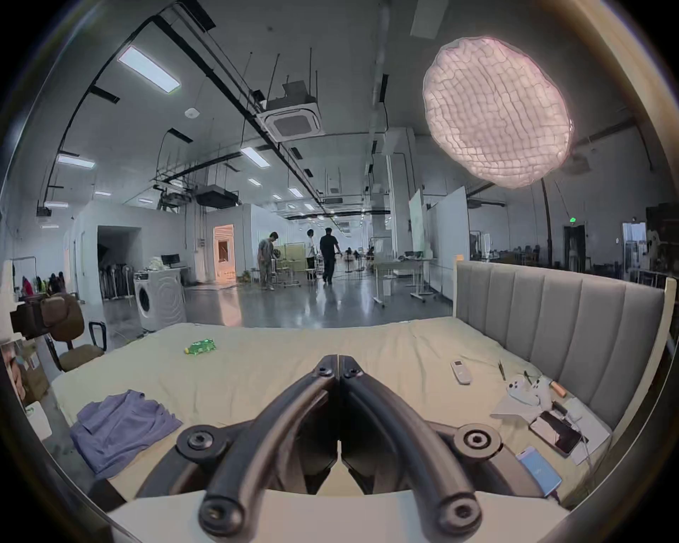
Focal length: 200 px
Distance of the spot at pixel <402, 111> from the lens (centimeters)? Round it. Approx. 453 cm.
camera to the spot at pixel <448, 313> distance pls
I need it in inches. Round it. Approx. 100 in.
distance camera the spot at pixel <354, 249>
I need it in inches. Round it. Approx. 305 in.
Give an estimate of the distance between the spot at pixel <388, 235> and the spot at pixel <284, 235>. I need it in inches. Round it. Approx. 159 in.
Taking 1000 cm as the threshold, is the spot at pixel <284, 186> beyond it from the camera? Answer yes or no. No.
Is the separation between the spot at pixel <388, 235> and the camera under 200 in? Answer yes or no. No.
